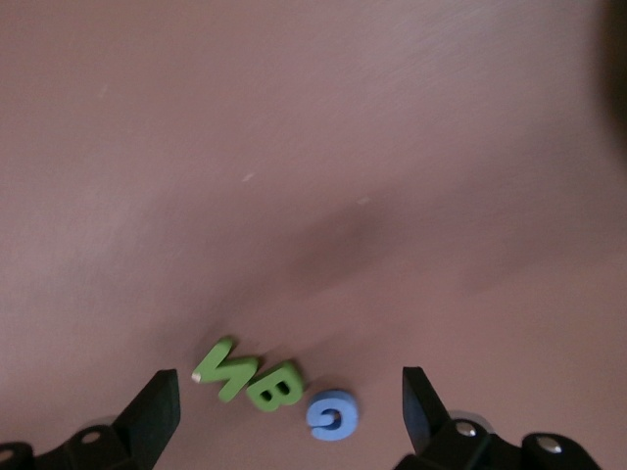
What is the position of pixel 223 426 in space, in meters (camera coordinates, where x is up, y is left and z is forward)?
(-0.124, 0.060, 0.246)

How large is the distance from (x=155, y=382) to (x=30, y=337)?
156 mm

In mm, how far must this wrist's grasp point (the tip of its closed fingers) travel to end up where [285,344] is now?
67

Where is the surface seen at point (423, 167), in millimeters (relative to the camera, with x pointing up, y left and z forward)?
(37, -58, 204)

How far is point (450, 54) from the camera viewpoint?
0.623 feet

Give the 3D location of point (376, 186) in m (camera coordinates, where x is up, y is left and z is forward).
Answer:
(0.027, -0.033, 0.207)

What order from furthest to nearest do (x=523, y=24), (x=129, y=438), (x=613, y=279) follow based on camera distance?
1. (x=613, y=279)
2. (x=523, y=24)
3. (x=129, y=438)

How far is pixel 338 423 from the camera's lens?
0.779 ft

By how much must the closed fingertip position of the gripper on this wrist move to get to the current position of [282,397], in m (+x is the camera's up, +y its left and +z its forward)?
(-0.039, 0.009, 0.068)

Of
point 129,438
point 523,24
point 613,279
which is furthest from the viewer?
point 613,279

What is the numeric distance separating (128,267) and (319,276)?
112 mm

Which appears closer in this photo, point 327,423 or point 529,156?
point 529,156

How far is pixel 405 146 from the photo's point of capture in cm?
20.1

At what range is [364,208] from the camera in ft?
0.687

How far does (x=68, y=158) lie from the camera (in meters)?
0.207

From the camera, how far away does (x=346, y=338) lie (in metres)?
0.229

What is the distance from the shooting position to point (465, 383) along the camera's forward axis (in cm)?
23.4

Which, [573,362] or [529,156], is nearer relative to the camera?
[529,156]

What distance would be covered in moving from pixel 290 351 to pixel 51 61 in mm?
206

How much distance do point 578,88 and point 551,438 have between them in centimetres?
17.6

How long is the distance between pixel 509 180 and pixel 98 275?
0.241 meters

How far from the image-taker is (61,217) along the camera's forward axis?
215 millimetres

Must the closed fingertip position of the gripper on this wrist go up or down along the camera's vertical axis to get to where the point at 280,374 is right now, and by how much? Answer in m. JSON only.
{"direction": "down", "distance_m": 0.023}

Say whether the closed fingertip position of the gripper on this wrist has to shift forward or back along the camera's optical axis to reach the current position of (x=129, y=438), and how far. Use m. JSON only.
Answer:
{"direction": "back", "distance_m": 0.052}

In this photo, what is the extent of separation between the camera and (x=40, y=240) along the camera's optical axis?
0.219 m

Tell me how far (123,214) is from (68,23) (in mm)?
100

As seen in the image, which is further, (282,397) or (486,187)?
(282,397)
